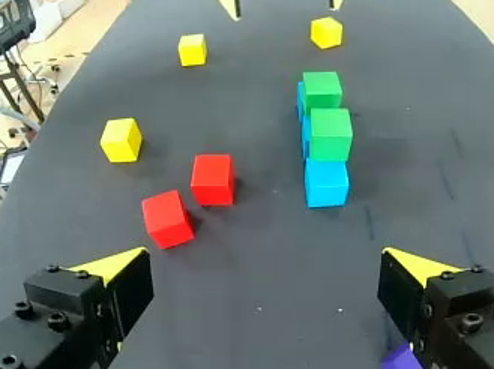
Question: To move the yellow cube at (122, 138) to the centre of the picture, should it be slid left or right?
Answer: right

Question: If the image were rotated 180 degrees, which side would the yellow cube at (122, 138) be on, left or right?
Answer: right

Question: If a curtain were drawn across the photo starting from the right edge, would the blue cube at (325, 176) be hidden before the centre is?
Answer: yes

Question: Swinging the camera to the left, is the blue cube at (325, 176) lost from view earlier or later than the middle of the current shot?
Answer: earlier

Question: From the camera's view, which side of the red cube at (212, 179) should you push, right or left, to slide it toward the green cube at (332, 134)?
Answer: left

